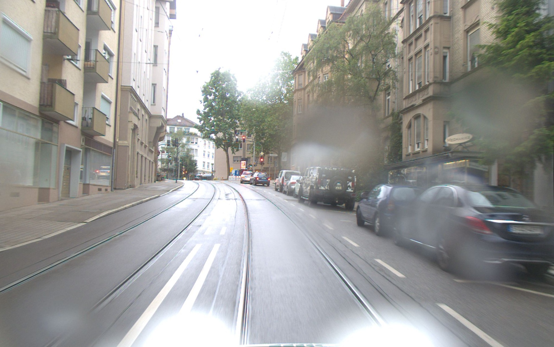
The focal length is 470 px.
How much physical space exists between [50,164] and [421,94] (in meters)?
19.2

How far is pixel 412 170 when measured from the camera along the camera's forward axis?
26.8 metres

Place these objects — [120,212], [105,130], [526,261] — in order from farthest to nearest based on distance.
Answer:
[105,130] → [120,212] → [526,261]

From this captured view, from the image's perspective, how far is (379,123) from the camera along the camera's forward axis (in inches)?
1413

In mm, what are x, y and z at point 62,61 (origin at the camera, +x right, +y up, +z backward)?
(-9150, 4327, -19432)

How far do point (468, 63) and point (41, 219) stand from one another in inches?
792

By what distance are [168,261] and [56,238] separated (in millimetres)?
4662

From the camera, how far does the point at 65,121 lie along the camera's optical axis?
1934 centimetres

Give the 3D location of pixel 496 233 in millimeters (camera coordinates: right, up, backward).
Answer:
(3238, -896, -7029)

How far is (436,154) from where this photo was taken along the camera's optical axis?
70.6 ft

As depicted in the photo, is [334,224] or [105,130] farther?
[105,130]

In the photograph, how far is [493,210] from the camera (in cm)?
728

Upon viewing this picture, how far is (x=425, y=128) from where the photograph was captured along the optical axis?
25.8m

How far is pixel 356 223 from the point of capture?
49.4 ft

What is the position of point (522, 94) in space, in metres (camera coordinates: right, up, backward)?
(8.08, 2.44, -15.59)

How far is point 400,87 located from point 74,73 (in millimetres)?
21183

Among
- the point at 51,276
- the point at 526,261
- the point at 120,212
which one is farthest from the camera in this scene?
the point at 120,212

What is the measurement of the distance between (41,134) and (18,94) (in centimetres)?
220

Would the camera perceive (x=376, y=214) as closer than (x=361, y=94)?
Yes

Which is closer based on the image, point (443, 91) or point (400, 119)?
point (443, 91)

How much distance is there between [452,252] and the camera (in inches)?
311

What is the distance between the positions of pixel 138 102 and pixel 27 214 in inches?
836

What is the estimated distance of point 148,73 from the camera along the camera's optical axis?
38.8 meters
